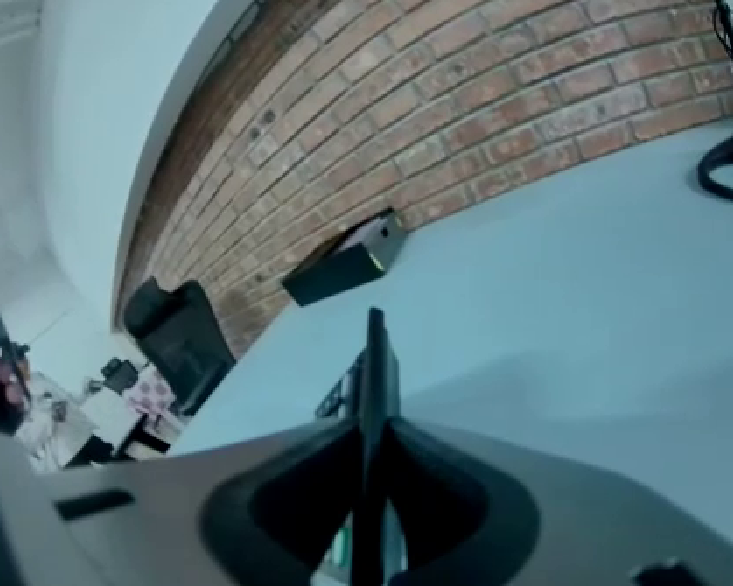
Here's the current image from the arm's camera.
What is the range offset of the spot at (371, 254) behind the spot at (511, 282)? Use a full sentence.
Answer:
How much farther the spot at (371, 254) is than the spot at (511, 282) from the camera: 7.3 inches.
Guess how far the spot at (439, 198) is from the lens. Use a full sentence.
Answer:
Relative to the camera, the spot at (439, 198) sits at a depth of 21.6 inches.
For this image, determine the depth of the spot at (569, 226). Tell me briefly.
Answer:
The spot at (569, 226) is at a depth of 11.4 inches.
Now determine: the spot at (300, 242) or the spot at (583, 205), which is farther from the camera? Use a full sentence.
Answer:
Looking at the spot at (300, 242) and the spot at (583, 205), the one further back is the spot at (300, 242).
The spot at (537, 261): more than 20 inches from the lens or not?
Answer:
no
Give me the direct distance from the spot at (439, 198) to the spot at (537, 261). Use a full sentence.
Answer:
The distance from the spot at (439, 198) to the spot at (537, 261) is 12.7 inches.
